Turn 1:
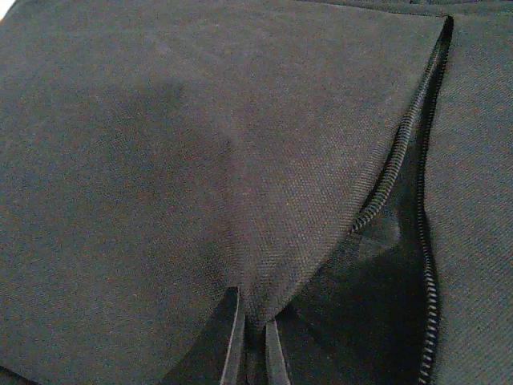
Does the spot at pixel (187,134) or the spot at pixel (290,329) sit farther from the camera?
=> the spot at pixel (187,134)
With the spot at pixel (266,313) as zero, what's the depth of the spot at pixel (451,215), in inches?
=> 1.5 inches
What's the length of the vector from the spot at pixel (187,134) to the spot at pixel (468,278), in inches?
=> 5.9 inches
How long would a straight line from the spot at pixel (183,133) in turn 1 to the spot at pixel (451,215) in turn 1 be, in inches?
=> 5.5 inches
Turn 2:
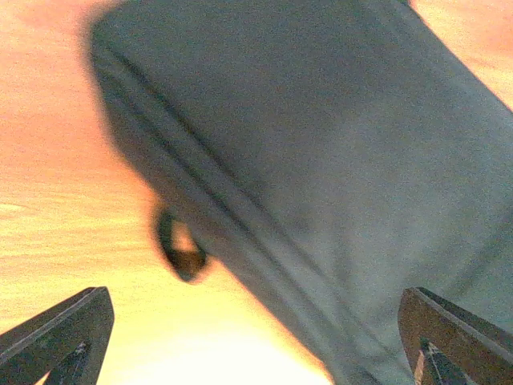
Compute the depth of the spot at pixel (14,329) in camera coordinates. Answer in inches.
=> 2.6 inches
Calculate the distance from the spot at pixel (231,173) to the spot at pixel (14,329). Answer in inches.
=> 7.8 inches
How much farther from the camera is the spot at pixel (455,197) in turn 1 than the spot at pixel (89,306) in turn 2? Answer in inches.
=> 1.6 inches
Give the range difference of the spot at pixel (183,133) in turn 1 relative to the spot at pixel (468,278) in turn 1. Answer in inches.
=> 3.2 inches
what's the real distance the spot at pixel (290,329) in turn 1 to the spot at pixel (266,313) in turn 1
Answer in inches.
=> 0.6 inches
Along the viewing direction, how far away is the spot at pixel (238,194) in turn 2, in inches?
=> 10.1 inches
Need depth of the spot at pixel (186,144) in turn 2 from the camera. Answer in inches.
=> 10.0 inches
